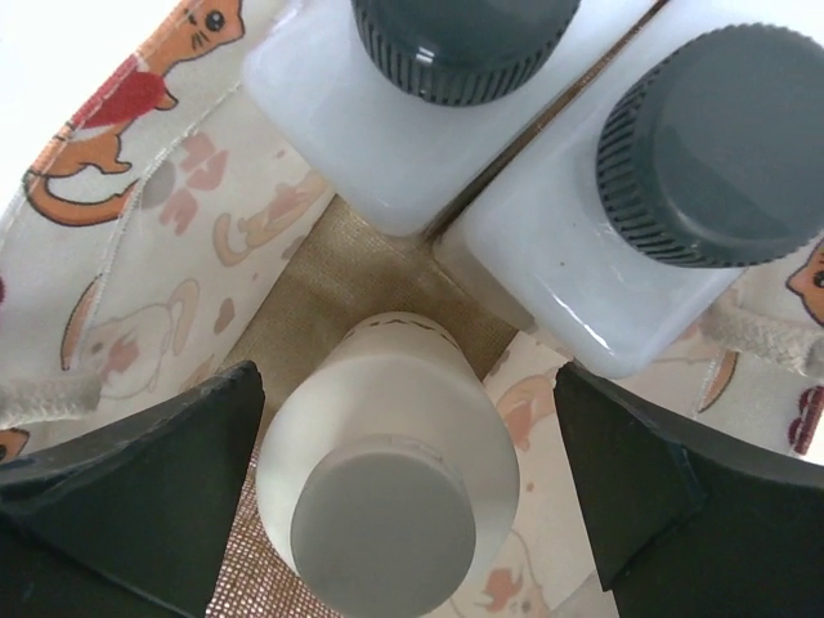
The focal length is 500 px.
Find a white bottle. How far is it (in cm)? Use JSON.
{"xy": [699, 170], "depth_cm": 7.1}
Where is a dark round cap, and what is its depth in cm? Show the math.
Pixel: (711, 148)
Edges: (710, 32), (710, 267)
Size in the image = 267 − 32 = 235 px
Physical size ≈ 3.3 cm
Distance from the camera = focal length × physical size ÷ size in the image = 500 × 3.3 ÷ 235 = 7.0 cm
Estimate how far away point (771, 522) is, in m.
0.06
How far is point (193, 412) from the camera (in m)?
0.10
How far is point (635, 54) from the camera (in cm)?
8.6
